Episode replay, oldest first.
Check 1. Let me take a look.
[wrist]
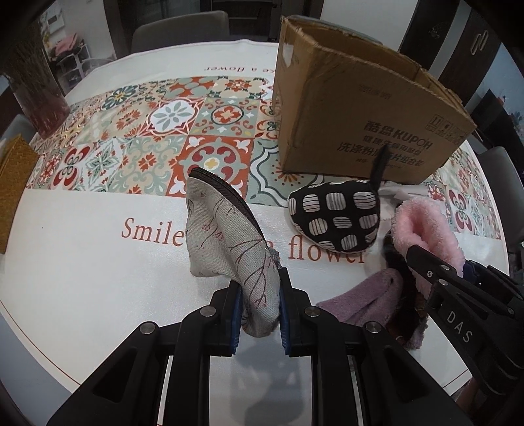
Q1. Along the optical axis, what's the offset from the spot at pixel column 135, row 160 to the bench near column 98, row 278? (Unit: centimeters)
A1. -6.3 centimeters.

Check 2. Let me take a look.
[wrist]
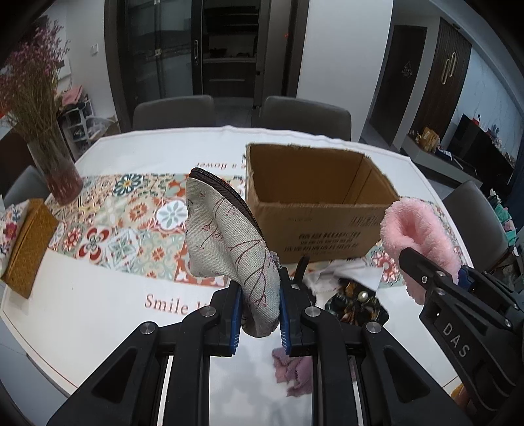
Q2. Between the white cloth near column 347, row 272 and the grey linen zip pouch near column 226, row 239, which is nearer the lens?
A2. The grey linen zip pouch.

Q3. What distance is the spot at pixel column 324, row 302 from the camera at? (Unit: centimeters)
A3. 31.4 centimeters.

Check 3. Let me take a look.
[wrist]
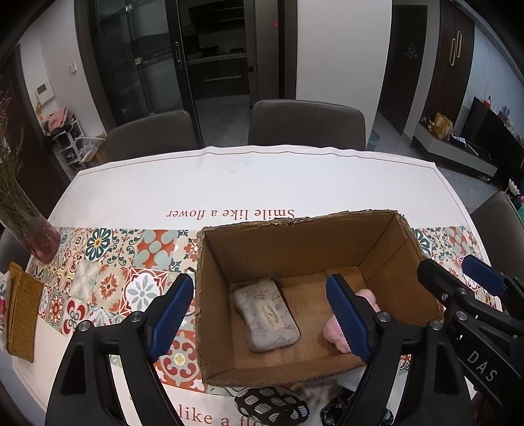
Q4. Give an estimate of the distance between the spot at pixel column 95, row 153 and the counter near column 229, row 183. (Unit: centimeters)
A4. 157.3 centimeters.

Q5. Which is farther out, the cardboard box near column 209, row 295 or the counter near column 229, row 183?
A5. The counter.

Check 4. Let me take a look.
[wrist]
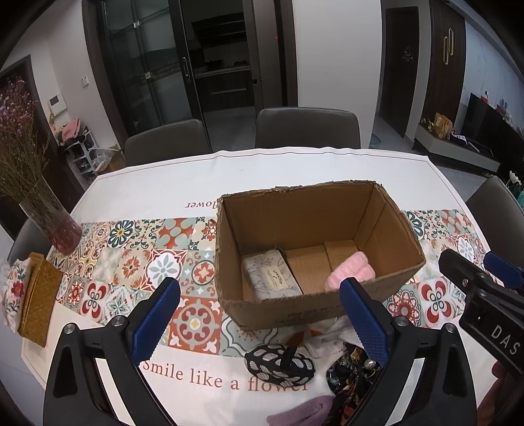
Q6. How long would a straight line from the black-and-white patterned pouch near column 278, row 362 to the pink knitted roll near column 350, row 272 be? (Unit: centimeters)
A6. 15.6 centimeters.

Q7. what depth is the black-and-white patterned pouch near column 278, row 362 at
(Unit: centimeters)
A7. 19.2 centimeters.

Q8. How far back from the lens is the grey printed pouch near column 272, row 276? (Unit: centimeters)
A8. 31.6 centimeters.

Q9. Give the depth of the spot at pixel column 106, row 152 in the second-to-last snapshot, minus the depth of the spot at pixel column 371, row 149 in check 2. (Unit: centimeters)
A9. -12.8 centimeters.

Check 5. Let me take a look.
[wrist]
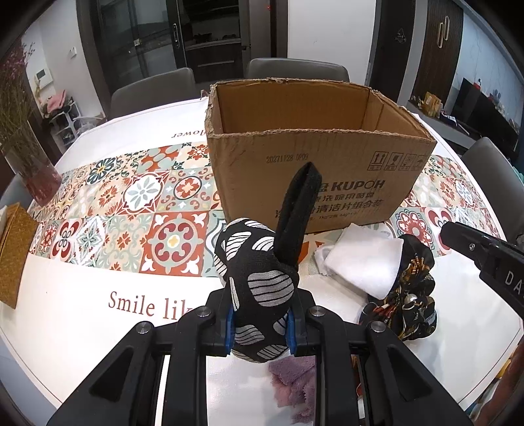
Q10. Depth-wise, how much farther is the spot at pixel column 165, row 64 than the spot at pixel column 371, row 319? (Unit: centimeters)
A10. 91.9 centimeters.

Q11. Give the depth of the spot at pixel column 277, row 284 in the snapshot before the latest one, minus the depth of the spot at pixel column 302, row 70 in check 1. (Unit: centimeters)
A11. 18.3 centimeters.

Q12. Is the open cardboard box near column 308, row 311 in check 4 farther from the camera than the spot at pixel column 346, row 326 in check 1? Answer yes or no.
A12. Yes.

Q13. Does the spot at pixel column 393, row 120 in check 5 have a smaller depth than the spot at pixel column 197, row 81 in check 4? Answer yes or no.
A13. Yes.

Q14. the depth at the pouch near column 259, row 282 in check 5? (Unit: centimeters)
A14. 7.6 centimeters.

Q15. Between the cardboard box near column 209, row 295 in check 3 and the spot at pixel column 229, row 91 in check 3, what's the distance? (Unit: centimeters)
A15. 342.0 centimeters.

